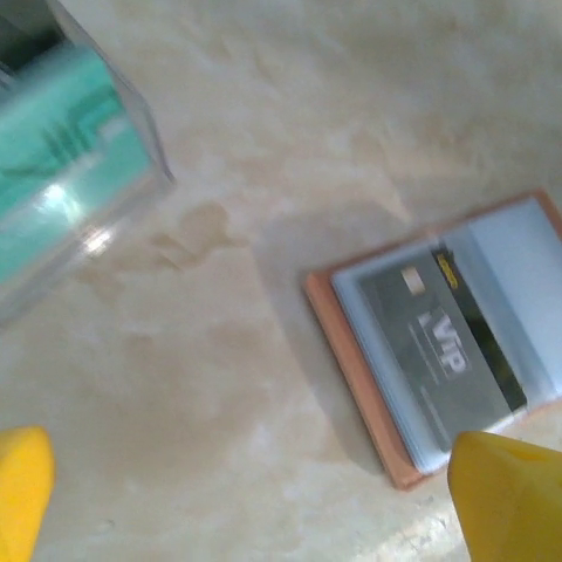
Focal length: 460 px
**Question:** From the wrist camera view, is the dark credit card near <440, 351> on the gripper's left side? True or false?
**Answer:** false

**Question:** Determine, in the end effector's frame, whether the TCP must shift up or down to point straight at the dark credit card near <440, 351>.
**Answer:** down

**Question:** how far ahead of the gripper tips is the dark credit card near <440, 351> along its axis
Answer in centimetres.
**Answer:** approximately 10.9 centimetres

